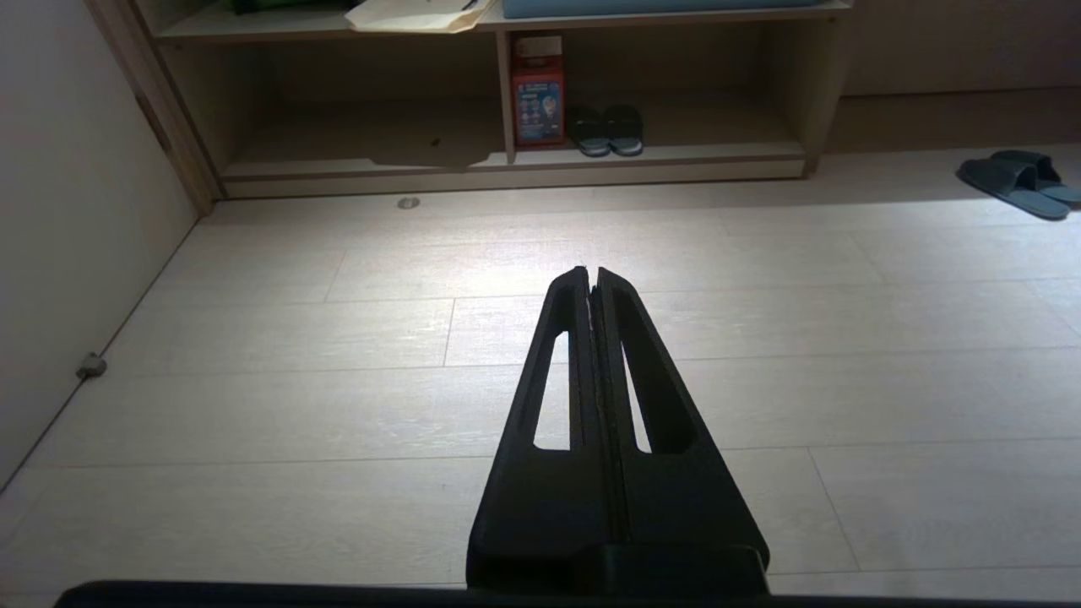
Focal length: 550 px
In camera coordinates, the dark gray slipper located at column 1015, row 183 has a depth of 138cm.
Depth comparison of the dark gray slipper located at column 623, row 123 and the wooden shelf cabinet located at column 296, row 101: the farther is the wooden shelf cabinet.
